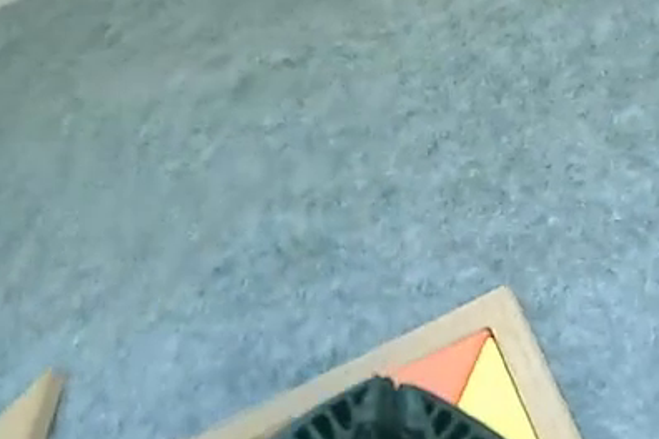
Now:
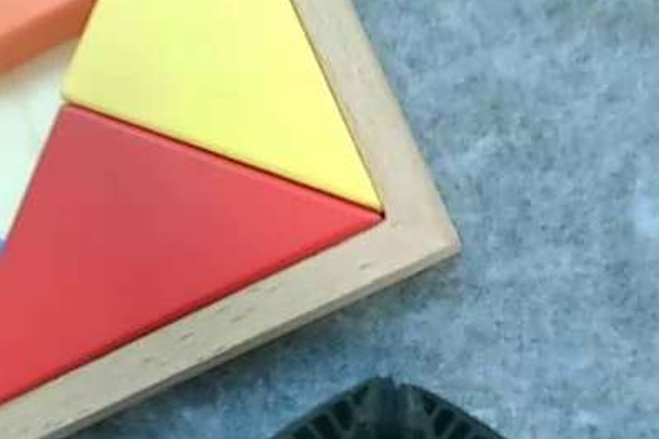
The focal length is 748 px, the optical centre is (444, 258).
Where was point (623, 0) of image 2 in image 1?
out of view
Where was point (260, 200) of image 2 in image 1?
out of view
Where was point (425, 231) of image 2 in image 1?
out of view
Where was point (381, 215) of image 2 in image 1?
out of view
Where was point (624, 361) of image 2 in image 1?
out of view
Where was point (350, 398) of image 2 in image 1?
on the gripper
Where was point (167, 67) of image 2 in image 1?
out of view
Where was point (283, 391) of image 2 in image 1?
out of view
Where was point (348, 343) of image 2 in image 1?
out of view
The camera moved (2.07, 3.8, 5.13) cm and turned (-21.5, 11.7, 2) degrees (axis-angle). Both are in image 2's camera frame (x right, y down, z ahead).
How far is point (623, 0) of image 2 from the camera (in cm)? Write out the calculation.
Match in image 1: out of view, so can't triangulate
Depth by eye ≈ 13.9 cm
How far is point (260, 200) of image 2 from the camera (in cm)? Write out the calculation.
Match in image 1: out of view, so can't triangulate
Depth by eye ≈ 13.6 cm
